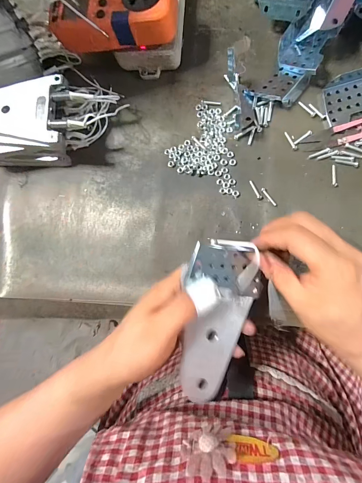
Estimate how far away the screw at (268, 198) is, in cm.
27.5
